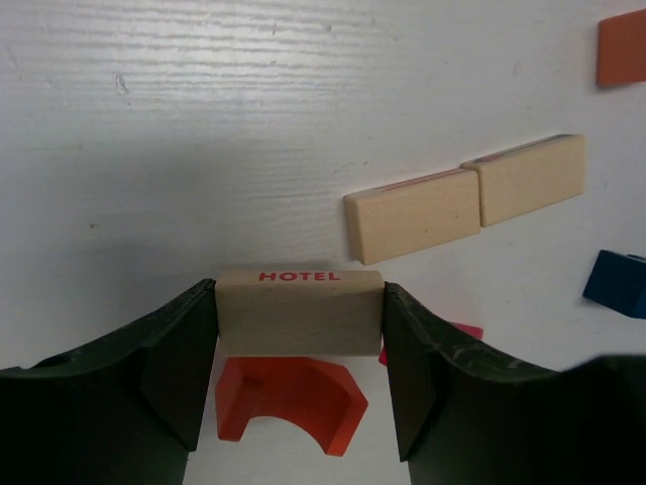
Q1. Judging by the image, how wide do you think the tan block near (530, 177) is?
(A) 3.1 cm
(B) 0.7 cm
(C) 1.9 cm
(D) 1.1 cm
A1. (A)

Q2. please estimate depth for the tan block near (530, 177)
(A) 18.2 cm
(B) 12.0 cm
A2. (A)

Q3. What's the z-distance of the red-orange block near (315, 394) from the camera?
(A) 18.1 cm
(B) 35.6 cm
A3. (A)

